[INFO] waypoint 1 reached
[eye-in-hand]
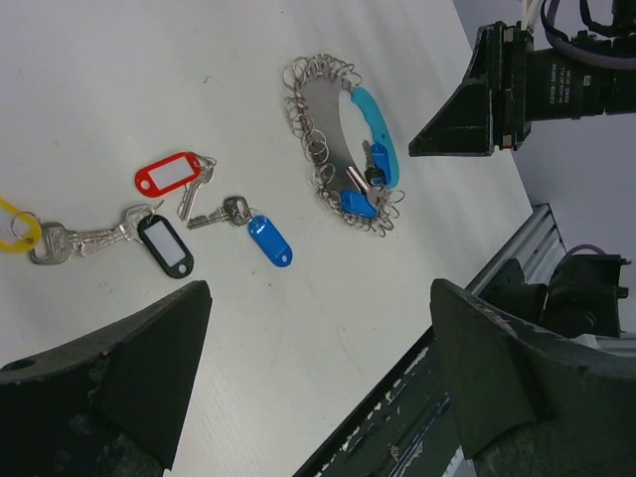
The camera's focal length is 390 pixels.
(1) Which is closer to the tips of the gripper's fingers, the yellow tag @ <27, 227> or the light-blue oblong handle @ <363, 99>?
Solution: the yellow tag
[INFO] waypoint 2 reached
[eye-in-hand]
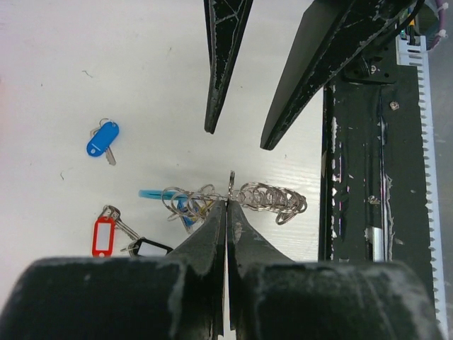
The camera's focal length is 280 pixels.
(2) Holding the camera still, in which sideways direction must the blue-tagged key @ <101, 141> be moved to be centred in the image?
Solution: right
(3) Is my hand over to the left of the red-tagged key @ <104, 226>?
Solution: no
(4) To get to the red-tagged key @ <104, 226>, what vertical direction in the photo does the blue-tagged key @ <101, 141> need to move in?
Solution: down
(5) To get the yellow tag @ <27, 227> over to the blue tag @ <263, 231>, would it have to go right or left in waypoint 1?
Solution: right
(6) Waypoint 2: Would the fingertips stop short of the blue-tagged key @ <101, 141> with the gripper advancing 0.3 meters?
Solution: no
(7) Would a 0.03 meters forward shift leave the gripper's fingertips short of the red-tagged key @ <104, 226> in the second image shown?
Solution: yes
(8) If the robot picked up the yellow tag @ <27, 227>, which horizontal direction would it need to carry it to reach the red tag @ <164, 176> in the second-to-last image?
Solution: right
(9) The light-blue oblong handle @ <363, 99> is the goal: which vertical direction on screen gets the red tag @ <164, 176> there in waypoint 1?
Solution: up
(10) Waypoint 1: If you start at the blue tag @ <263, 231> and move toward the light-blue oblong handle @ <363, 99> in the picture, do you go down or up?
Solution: up
